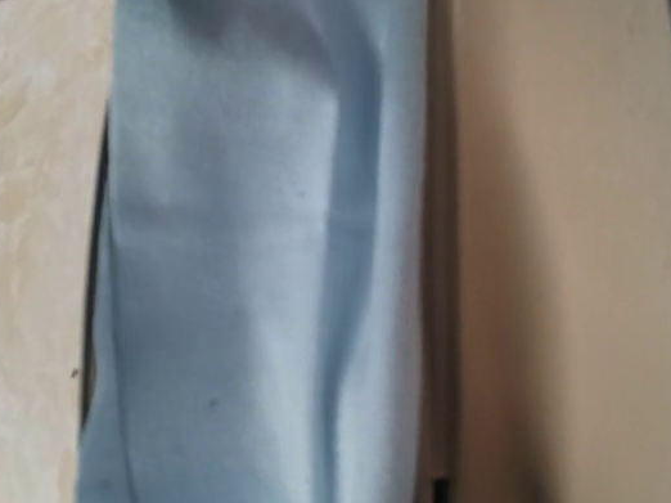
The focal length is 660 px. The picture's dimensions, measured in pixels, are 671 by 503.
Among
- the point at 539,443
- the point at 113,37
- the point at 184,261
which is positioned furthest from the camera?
the point at 113,37

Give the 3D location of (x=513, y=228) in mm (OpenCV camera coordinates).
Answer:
(32, -4, 115)

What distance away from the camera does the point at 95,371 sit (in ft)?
0.527

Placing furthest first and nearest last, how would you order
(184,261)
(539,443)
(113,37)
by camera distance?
(113,37), (184,261), (539,443)

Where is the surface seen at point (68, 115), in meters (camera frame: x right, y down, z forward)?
(-0.082, -0.042, 0.191)

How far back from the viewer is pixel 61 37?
0.203m

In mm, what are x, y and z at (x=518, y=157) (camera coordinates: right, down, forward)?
(34, -17, 117)

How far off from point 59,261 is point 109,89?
2.02 inches

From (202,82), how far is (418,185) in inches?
2.63

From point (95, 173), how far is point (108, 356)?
54 mm

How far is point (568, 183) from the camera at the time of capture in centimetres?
11.2

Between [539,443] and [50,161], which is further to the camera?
[50,161]

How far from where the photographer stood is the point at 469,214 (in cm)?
11.8

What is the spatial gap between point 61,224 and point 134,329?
49mm

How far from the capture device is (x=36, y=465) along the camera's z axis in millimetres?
169

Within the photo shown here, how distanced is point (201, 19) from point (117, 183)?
0.047 meters

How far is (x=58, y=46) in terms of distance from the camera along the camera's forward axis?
20.2cm

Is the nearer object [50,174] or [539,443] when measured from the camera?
[539,443]

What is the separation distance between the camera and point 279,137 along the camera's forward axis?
140 mm

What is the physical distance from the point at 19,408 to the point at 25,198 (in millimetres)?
64

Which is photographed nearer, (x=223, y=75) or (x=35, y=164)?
(x=223, y=75)

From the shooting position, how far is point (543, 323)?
0.109m

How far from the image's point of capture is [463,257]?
0.117m
